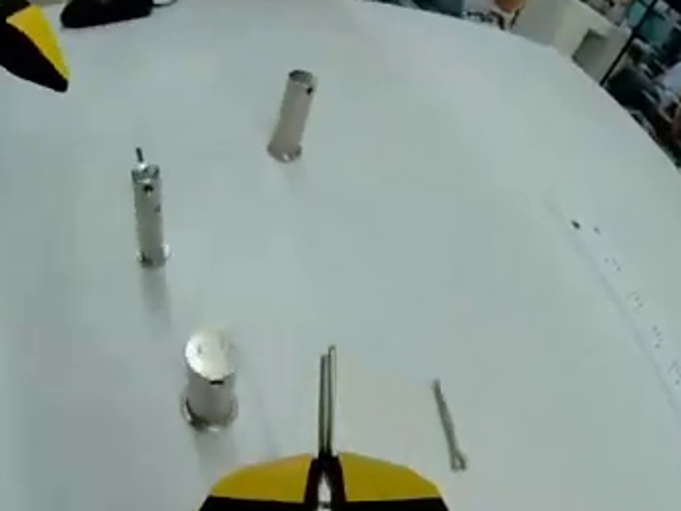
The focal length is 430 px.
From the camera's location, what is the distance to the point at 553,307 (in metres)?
0.29

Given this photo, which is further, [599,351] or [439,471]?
[599,351]

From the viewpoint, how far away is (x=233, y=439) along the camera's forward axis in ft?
0.58

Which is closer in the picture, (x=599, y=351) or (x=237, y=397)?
(x=237, y=397)

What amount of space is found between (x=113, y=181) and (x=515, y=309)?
11.18 inches

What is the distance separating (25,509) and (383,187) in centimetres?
30.2

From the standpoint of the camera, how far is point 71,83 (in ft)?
0.96

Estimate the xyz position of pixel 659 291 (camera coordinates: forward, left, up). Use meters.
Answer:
(0.365, -0.348, -0.035)

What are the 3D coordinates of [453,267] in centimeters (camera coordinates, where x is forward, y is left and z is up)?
(28.4, -7.8, -0.8)

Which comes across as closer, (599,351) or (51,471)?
(51,471)

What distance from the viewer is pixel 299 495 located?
8.3 centimetres

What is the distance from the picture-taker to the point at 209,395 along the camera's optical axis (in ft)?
0.47

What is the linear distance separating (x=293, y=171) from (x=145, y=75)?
0.567 ft

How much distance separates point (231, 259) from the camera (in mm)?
235

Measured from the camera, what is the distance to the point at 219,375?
13.1 cm

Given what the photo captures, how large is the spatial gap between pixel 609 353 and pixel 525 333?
0.305 ft

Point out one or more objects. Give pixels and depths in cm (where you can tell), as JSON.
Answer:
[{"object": "table", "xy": [555, 81], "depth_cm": 66.2}, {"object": "cotter pin", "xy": [329, 391]}, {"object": "bare pin", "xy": [209, 377], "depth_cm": 13.0}]

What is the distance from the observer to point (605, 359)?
278 millimetres
